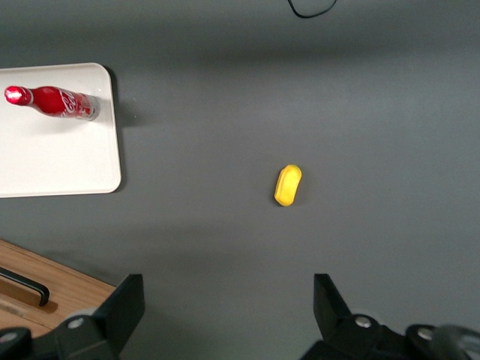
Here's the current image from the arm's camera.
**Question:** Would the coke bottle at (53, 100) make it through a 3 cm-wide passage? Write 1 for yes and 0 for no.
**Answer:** 0

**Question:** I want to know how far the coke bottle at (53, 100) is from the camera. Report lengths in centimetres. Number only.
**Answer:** 47.0

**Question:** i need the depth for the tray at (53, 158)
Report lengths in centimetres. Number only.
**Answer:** 61.7

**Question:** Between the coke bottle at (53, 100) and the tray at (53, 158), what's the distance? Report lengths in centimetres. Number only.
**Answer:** 19.5

